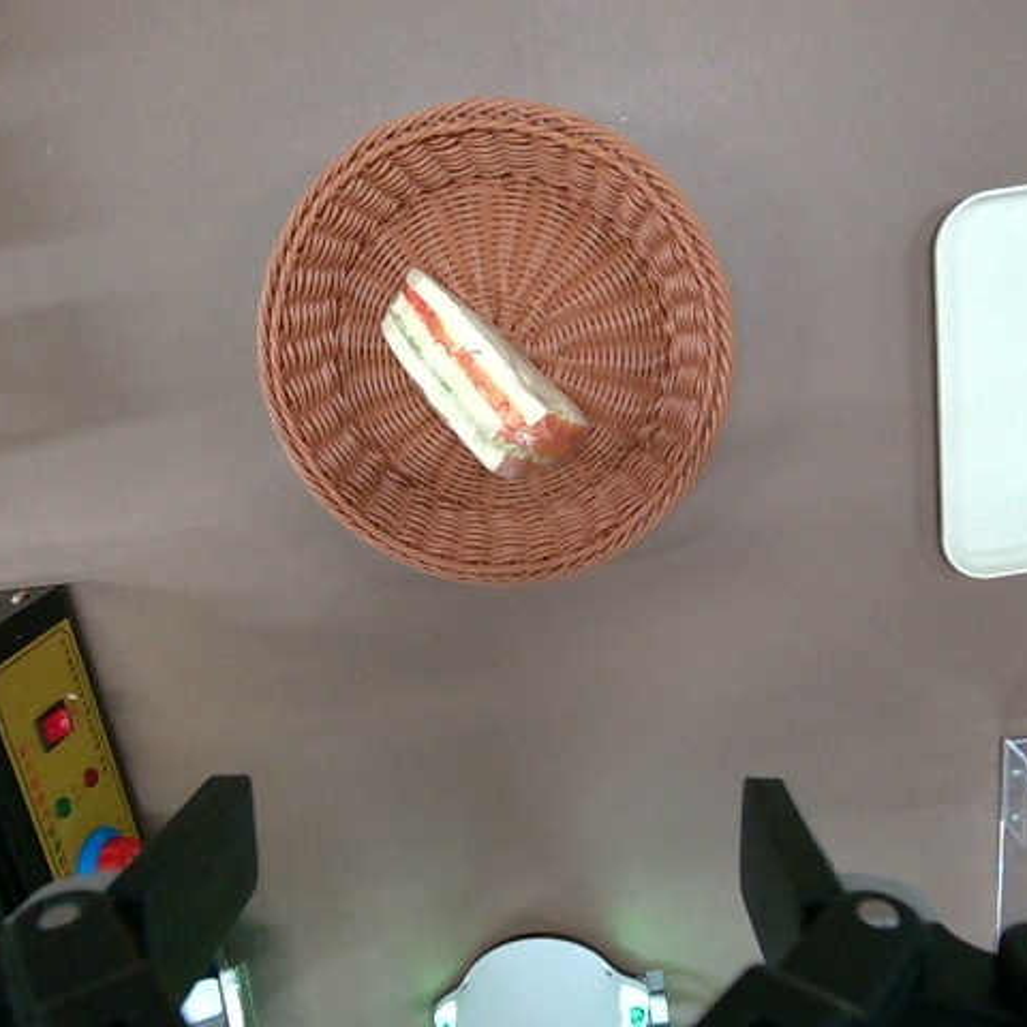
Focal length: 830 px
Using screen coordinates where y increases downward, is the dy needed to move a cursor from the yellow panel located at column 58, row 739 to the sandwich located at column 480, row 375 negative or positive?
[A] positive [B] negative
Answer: [B]
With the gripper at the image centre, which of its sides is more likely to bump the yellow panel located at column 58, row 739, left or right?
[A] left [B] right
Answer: [A]
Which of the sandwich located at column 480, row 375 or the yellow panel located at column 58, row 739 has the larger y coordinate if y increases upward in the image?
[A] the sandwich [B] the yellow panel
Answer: [A]
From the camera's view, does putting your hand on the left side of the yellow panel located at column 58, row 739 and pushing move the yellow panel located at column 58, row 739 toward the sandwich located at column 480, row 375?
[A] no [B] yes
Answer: [B]
